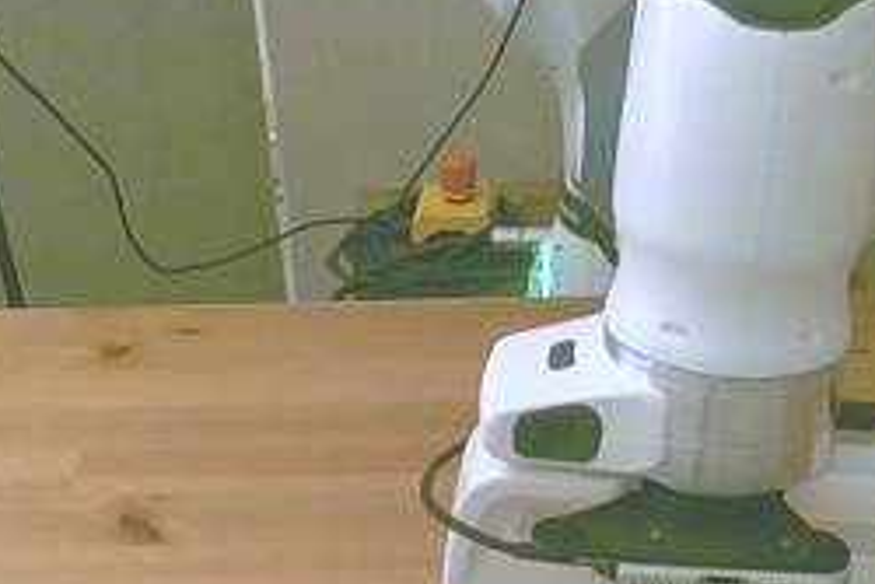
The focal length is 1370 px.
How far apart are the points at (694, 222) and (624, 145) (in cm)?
3.8
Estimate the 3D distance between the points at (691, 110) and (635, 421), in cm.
11.0
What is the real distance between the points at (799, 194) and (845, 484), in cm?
12.5
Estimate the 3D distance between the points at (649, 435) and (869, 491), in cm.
9.0
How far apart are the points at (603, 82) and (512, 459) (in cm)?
13.9
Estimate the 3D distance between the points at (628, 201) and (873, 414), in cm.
12.7
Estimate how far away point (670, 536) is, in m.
0.518
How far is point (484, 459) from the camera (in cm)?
50.5
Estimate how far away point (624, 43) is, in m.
0.495
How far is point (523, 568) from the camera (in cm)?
53.1
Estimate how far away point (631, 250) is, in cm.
46.2
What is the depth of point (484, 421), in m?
0.490
